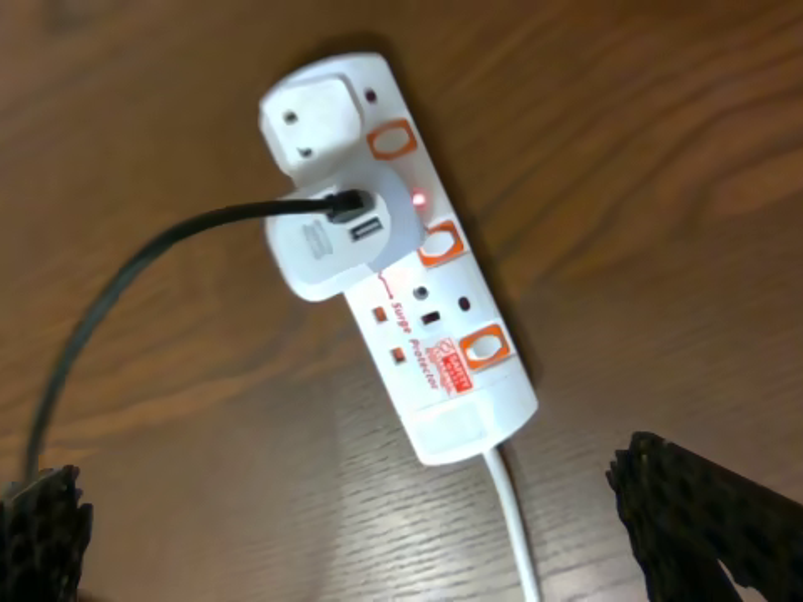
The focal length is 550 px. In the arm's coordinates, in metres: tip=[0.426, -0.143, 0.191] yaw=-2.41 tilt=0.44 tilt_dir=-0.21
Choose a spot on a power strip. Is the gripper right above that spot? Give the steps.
Power strip: pixel (442, 362)
Spot straight below the gripper: (427, 342)
Offset right in the image ≈ 0.008 m
Offset up in the image ≈ -0.010 m
Image right, in the arm's axes = (cos(yaw), sin(yaw)) = (cos(-2.41), sin(-2.41)) = (-0.744, -0.668)
Image up, in the arm's axes = (-sin(yaw), cos(yaw)) = (0.668, -0.744)
Move = offset right × image right + offset up × image up = 0.008 × (-0.744, -0.668) + (-0.010) × (0.668, -0.744) = (-0.013, 0.002) m
New position = tip + move = (0.426, -0.143) + (-0.013, 0.002) = (0.413, -0.141) m
Distance to move = √((-0.013)² + 0.002²) = 0.013 m
Lined up (within 0.02 m)? 0.013 < 0.02, so yes
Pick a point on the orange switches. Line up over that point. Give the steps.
Orange switches: pixel (440, 249)
Spot straight below the gripper: (427, 342)
Offset right in the image ≈ 0.005 m
Offset up in the image ≈ 0.045 m
Image right, in the arm's axes = (cos(yaw), sin(yaw)) = (cos(-2.41), sin(-2.41)) = (-0.744, -0.668)
Image up, in the arm's axes = (-sin(yaw), cos(yaw)) = (0.668, -0.744)
Move = offset right × image right + offset up × image up = 0.005 × (-0.744, -0.668) + 0.045 × (0.668, -0.744) = (0.026, -0.037) m
New position = tip + move = (0.426, -0.143) + (0.026, -0.037) = (0.452, -0.180) m
Distance to move = √(0.026² + (-0.037)²) = 0.045 m
Lined up before the move (within 0.02 m)? 0.045 ≥ 0.02, so no
